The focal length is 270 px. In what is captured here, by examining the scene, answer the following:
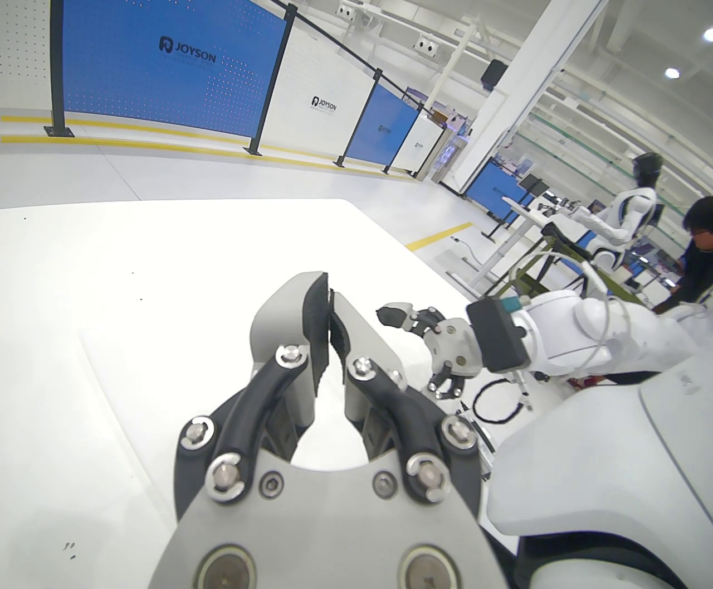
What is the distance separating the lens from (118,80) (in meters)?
1.49

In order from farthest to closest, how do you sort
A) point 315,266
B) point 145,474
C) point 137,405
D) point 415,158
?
1. point 415,158
2. point 315,266
3. point 137,405
4. point 145,474

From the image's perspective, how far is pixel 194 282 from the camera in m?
0.37

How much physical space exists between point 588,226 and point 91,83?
3.35m

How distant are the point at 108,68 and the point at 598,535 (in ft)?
8.31

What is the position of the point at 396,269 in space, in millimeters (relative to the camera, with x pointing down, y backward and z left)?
(-73, -682, -150)

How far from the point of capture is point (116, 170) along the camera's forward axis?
1426mm

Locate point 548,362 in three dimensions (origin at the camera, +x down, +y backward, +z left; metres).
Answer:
(0.077, -0.309, -0.253)

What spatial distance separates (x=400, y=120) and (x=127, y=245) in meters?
4.65

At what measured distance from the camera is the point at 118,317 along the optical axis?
0.29m

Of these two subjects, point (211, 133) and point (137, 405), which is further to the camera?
point (211, 133)

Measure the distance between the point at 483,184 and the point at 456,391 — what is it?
19.141 feet

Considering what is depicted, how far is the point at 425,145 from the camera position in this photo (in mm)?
4885

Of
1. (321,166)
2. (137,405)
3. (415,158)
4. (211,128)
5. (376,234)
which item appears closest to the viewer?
(137,405)

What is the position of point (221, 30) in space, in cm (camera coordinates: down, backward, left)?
(-183.3, -169.0, 79.2)

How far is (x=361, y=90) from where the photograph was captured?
3.04 m

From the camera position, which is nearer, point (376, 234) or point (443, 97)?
point (376, 234)

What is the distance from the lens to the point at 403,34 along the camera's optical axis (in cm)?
501.6

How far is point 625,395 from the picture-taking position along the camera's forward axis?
252mm

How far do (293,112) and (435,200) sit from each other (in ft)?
9.04

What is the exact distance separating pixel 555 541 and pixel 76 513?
0.42 m

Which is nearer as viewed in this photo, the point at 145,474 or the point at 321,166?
the point at 145,474

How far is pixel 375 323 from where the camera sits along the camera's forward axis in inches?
19.23
